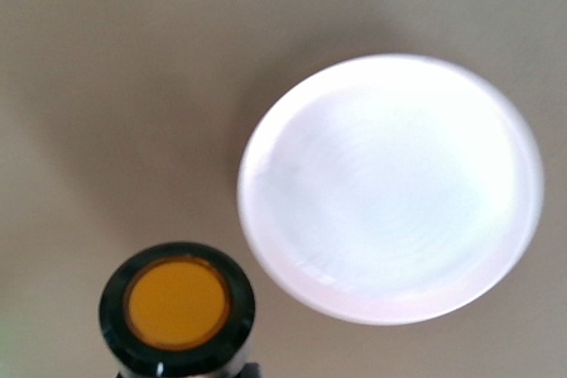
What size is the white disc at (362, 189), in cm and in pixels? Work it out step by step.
Actual size ≈ 18.8 cm
Opposite edges: (239, 189), (542, 189)
Size in pixels = 542 − 239 = 303 px
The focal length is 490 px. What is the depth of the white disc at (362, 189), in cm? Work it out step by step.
Depth = focal length × actual size ÷ size in pixels = 490 × 18.8 ÷ 303 = 30.4 cm
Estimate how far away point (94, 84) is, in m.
0.362
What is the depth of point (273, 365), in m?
0.418
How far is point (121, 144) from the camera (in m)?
0.375
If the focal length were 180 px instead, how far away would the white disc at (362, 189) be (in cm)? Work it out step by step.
Depth = focal length × actual size ÷ size in pixels = 180 × 18.8 ÷ 303 = 11.2 cm
